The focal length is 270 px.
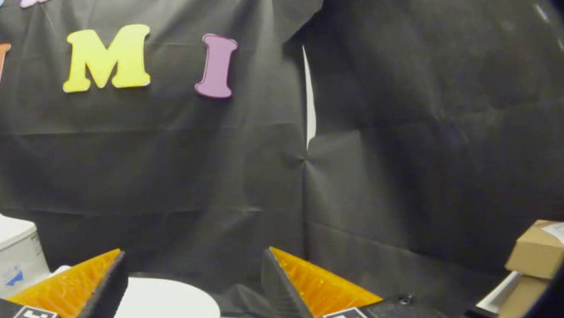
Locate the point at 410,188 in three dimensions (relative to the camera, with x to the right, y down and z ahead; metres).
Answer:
(0.343, 0.086, 0.636)

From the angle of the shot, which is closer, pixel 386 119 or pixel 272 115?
pixel 386 119

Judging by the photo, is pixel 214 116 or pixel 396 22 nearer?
pixel 396 22

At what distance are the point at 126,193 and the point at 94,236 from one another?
0.297 metres

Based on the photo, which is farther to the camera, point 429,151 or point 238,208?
point 238,208

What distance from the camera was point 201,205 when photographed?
3.566 feet

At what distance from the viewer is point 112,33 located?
0.876m

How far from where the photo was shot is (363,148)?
78.4 centimetres

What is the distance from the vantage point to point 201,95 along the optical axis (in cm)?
104.7

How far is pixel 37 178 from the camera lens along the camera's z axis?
0.817m

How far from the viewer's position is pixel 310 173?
3.201ft

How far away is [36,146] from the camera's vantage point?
0.807m

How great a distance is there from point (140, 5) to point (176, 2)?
17.2 centimetres

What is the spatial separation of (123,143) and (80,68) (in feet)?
1.492

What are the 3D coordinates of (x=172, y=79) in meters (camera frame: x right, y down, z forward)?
(-0.442, -0.385, 0.998)

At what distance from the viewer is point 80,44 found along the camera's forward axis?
2.739 ft

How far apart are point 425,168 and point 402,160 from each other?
76 mm

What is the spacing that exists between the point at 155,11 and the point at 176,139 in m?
0.702

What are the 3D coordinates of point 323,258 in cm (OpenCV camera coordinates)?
(16.4, 38.9, 86.8)

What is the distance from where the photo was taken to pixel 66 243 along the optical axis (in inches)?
34.33

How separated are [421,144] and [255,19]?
932 millimetres
